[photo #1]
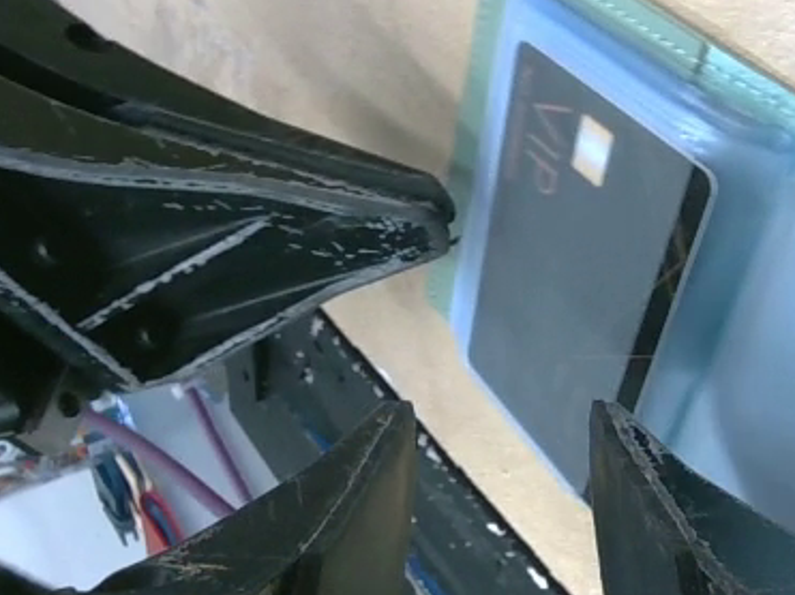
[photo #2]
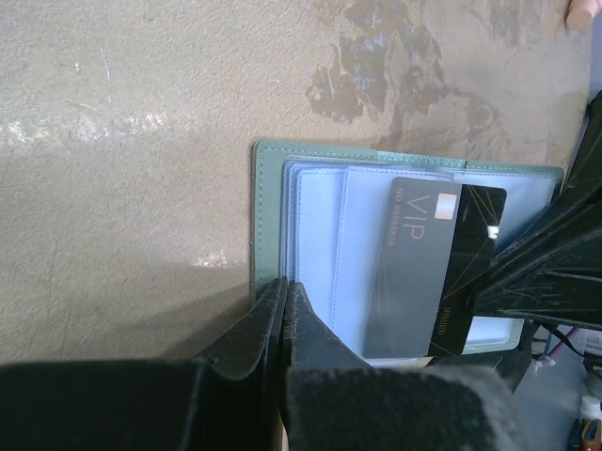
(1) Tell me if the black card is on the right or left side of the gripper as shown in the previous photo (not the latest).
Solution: right
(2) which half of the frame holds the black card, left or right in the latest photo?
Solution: right
